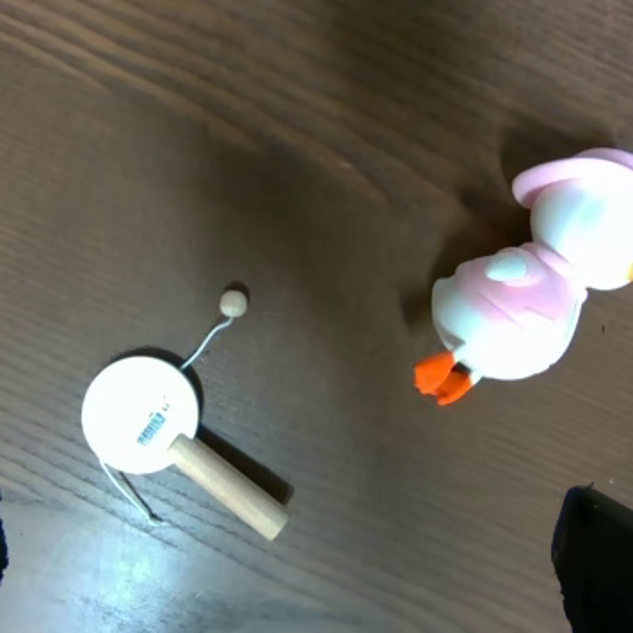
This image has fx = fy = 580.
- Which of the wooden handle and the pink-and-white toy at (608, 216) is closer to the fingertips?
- The wooden handle, it's closer.
